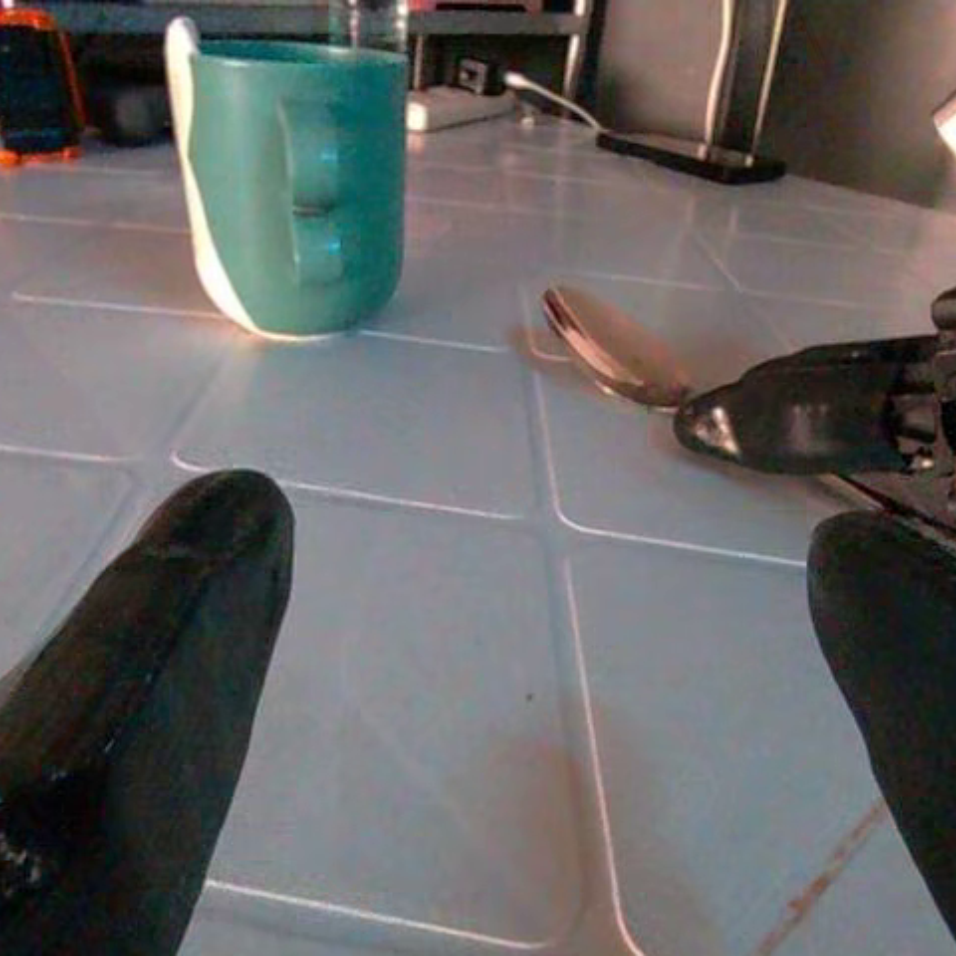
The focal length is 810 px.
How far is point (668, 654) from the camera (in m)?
0.174
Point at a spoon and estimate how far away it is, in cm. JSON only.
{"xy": [608, 349], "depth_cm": 27.1}
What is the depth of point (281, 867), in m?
0.127
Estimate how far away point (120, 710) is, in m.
0.060
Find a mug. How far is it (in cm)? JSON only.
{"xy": [287, 190], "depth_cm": 25.4}
